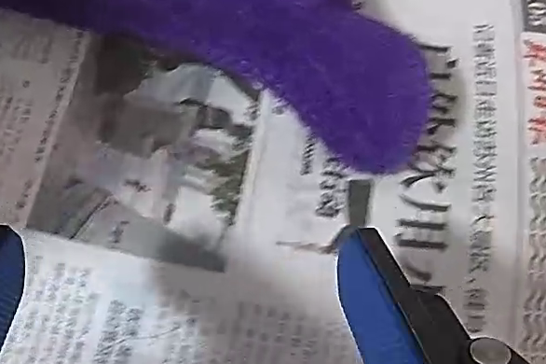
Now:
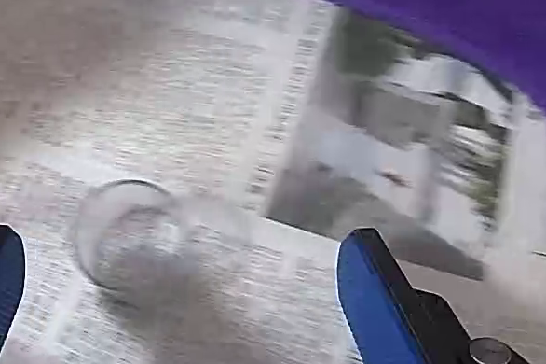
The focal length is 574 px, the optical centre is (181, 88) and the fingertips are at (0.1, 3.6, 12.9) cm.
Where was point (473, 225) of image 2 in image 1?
[214, 221]
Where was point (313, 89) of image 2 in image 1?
[69, 111]
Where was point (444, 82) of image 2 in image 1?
[190, 90]
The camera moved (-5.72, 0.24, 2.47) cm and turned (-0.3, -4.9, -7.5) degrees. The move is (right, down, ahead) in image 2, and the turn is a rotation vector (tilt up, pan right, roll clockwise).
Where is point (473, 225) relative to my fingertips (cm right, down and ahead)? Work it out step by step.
In image 1: (214, 221)
Lens distortion: too large to triangulate
Depth by eye ~ 13.0 cm
Right of the camera ~ 7.4 cm
Down from the camera ~ 3.5 cm
From the fingertips = (right, down, depth) - fingertips = (7.4, 3.5, 13.0) - (0.1, 3.6, 12.9) = (7.3, -0.1, 0.1) cm
If I closed now, would that point be between the fingertips? no
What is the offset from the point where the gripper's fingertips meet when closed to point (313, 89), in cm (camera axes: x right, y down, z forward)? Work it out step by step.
In image 1: (69, 111)
Lens distortion: small
Corrected for the turn = (69, 111) rotated by (0.3, 4.9, 7.5) degrees = (117, 96)
Shift in x = 117 - 313 = -196 px
Pixels from centre = 117 - 181 = -64 px
Depth = (focal length * move right - pixels from centre * move ahead) / shift = (574 * (-5.72) - (-64) * 2.47) / (-196) = (-3283.28 - (-158.08)) / (-196) = -3125.2 / (-196) = 15.9 cm
Right of the camera = (x - centre x) * depth / focal length = (313 - 181) * 15.9 / 574 = 3.7 cm
Down from the camera = (y - centre y) * depth / focal length = (89 - 88) * 15.9 / 574 = 0.0 cm
From the fingertips = (right, down, depth) - fingertips = (3.7, 0.0, 15.9) - (0.1, 3.6, 12.9) = (3.6, -3.6, 3.0) cm
If I closed now, would that point be between the fingertips? no
